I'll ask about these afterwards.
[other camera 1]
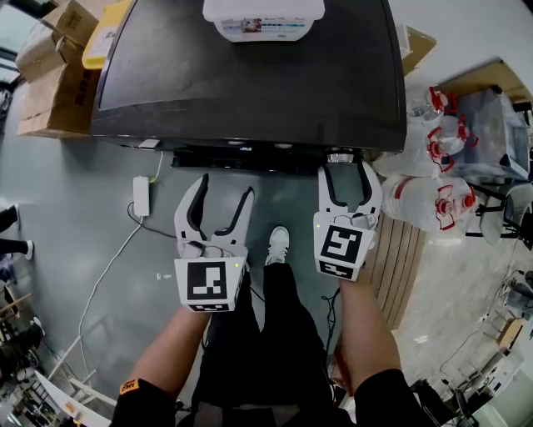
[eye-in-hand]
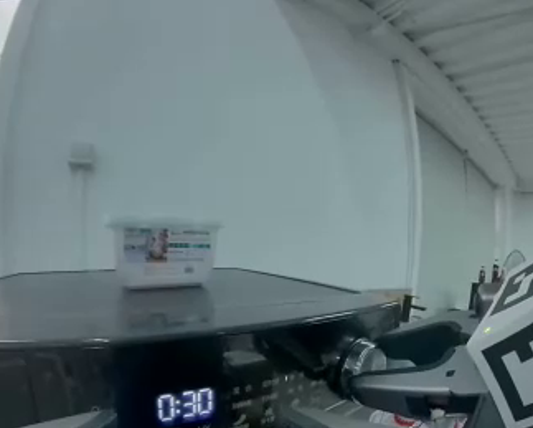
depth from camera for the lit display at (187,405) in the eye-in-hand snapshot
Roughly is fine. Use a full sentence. The estimated depth of the lit display at (187,405) in the eye-in-hand snapshot from the camera is 12 centimetres.
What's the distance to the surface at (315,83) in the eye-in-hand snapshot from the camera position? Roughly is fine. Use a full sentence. The surface at (315,83) in the eye-in-hand snapshot is at a depth of 141 centimetres.
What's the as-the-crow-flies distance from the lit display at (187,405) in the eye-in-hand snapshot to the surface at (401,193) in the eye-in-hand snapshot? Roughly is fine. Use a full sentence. The Euclidean distance from the lit display at (187,405) in the eye-in-hand snapshot to the surface at (401,193) in the eye-in-hand snapshot measures 193 centimetres.
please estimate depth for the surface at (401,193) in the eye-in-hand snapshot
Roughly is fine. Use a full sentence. Measured from the camera, the surface at (401,193) in the eye-in-hand snapshot is 176 centimetres away.
